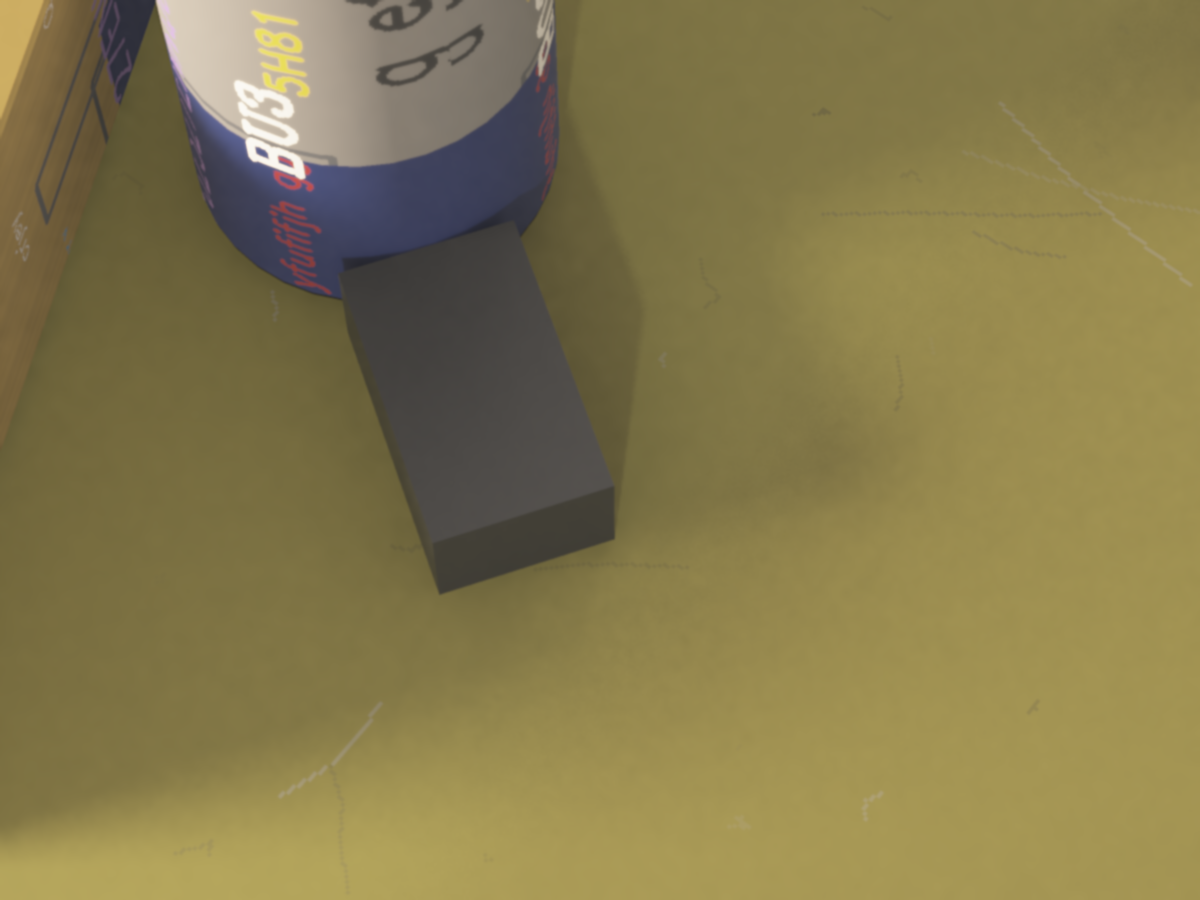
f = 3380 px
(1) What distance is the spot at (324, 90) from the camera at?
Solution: 0.53 m
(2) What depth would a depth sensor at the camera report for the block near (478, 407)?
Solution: 0.57 m
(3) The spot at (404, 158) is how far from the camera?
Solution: 0.55 m
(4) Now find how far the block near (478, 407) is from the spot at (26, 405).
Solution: 0.08 m
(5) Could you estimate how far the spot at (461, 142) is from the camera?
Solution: 0.56 m
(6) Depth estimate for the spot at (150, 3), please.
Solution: 0.62 m
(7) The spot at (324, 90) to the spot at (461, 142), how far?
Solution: 0.03 m
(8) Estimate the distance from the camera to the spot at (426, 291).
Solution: 0.58 m
